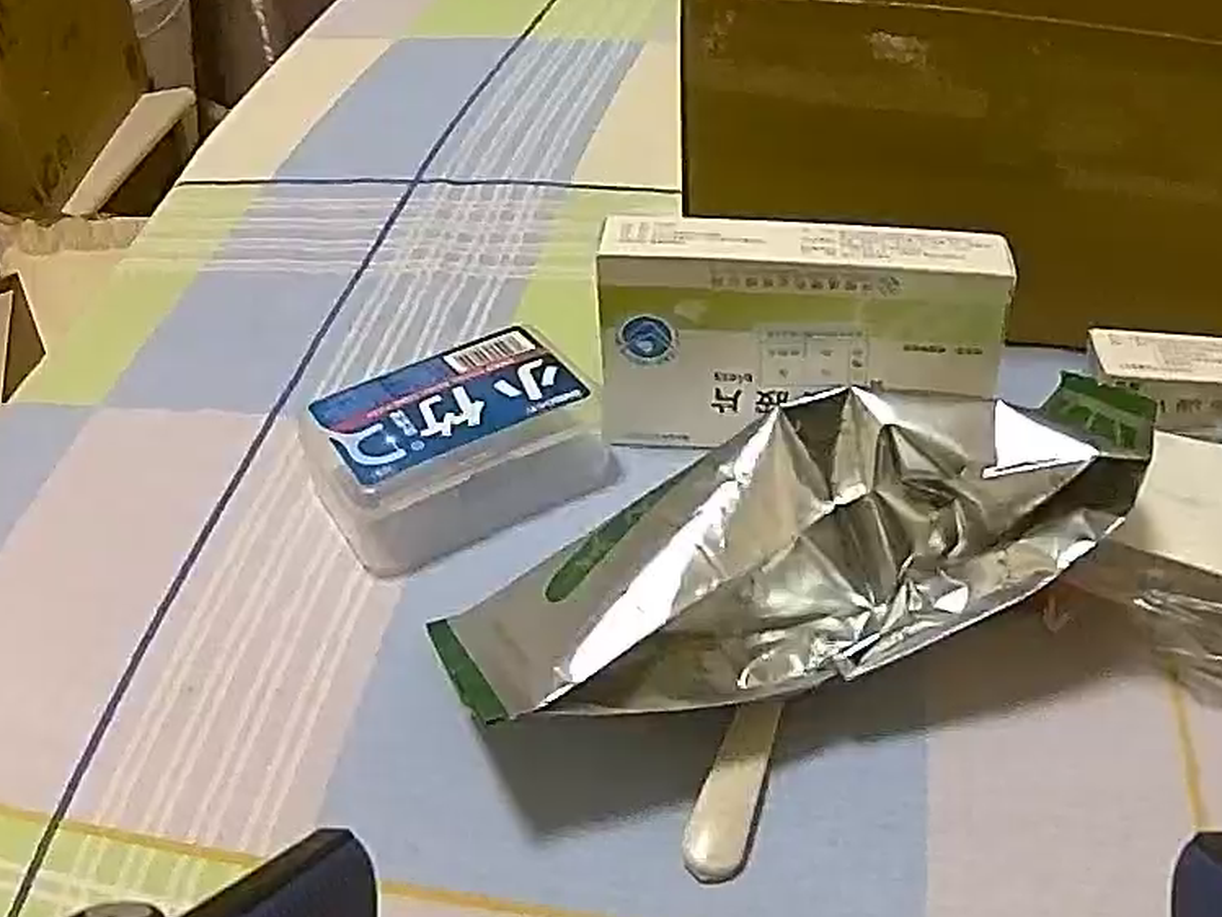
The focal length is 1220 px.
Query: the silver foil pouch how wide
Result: 2.5 inches
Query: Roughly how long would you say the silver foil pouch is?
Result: 6.3 inches
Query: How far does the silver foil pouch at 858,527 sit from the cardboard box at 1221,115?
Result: 8.5 inches
